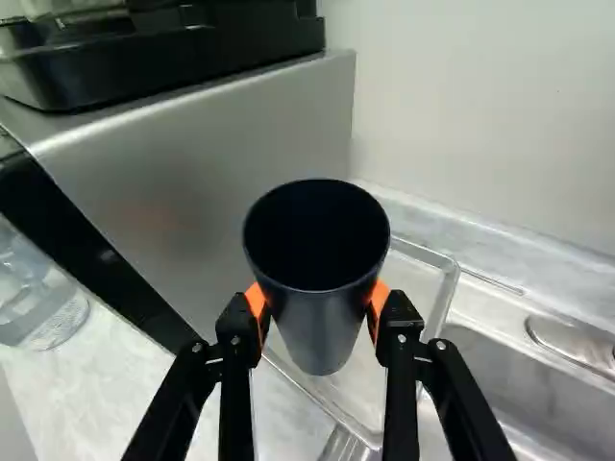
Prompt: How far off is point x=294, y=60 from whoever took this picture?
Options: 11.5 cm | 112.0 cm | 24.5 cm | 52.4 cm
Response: 24.5 cm

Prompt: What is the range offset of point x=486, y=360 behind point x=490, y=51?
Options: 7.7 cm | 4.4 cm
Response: 7.7 cm

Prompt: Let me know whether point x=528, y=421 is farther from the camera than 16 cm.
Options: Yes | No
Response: Yes

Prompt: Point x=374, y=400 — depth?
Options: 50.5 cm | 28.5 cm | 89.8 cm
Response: 28.5 cm

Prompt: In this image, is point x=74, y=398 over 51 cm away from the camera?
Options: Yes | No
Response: No

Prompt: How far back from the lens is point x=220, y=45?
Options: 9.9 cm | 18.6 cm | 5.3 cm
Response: 18.6 cm

